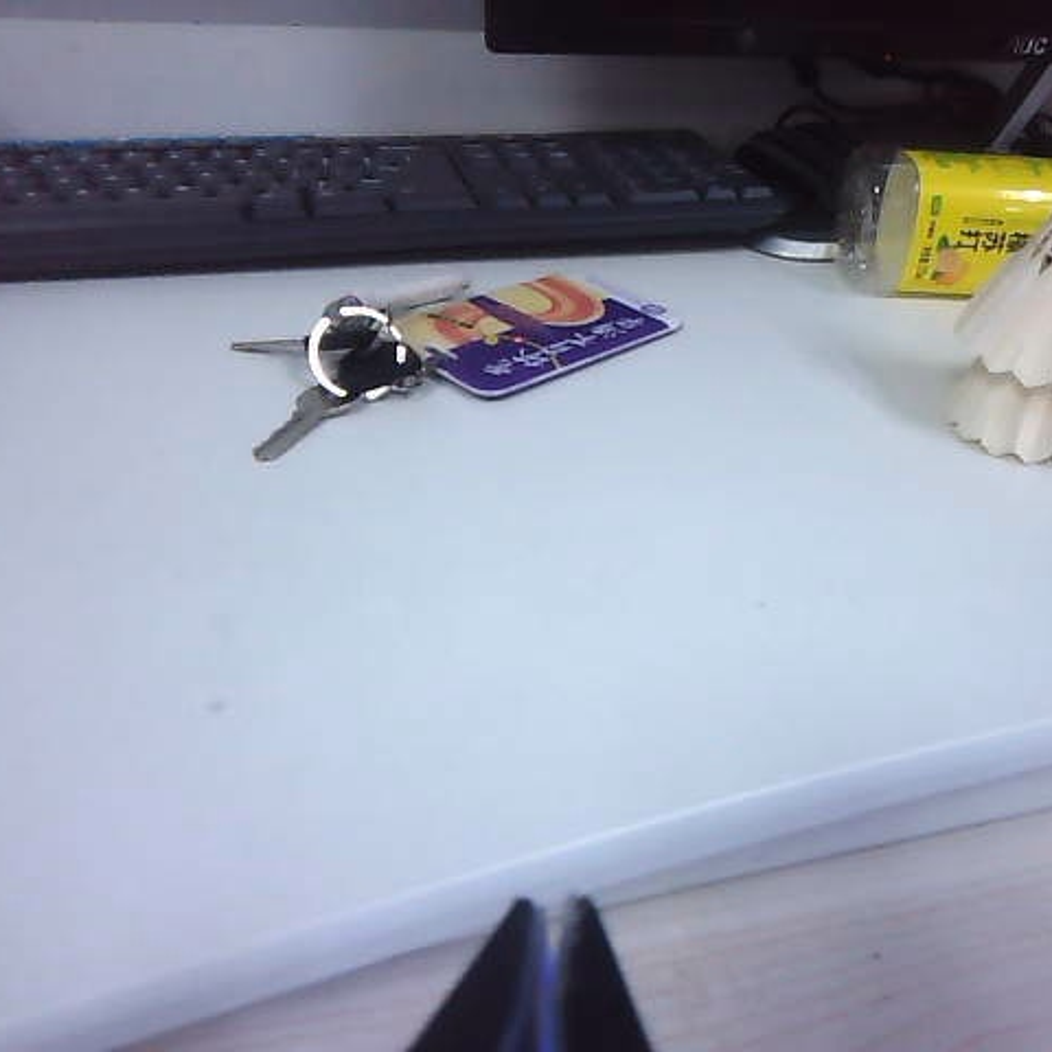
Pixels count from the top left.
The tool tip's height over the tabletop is 9.0 cm.
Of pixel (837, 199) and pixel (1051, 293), pixel (1051, 293) is higher.
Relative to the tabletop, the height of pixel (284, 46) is 5.9 cm.
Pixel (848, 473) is 0.0 cm above the tabletop.
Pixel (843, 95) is 4.4 cm above the tabletop.
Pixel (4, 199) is 2.5 cm above the tabletop.
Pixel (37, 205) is 2.5 cm above the tabletop.
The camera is 17.7 cm above the tabletop.
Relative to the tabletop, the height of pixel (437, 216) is 2.1 cm.
